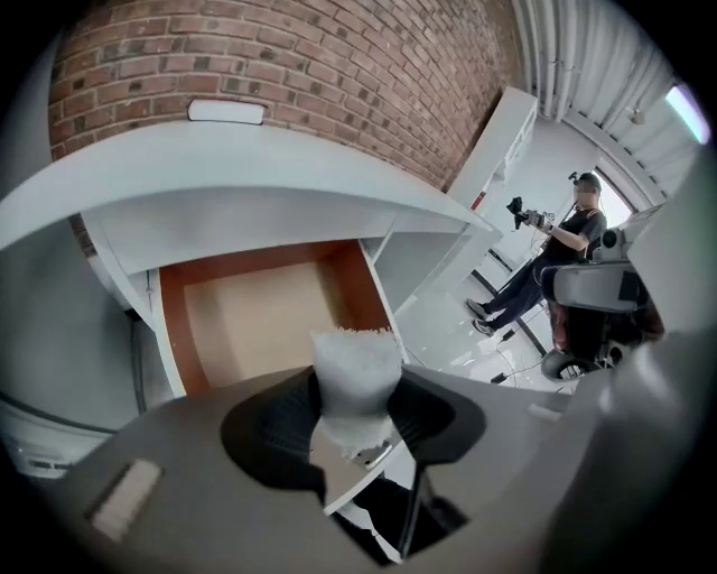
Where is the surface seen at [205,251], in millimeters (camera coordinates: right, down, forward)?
(-116, -25, 105)

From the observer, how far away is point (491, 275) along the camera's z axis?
7.339 feet

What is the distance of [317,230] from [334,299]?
187mm

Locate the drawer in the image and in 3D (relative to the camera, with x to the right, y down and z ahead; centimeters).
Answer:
[252,321], at (-15.7, 5.8, 23.5)

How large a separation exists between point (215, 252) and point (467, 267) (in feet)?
5.43

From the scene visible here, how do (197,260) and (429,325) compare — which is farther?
(429,325)

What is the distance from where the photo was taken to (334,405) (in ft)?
0.26

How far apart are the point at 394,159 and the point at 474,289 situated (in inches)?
79.47

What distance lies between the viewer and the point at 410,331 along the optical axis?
1.06 meters

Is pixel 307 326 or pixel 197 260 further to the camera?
pixel 307 326

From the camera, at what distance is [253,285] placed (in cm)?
25.3

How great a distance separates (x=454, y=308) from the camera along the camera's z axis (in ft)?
4.82

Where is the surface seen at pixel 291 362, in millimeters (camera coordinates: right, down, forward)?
(-101, 128, 249)

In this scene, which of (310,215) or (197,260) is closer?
(310,215)

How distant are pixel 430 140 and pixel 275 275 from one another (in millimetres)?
1199

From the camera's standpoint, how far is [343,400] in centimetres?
7.5

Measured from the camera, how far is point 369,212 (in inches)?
7.52

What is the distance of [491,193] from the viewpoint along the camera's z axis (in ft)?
4.98
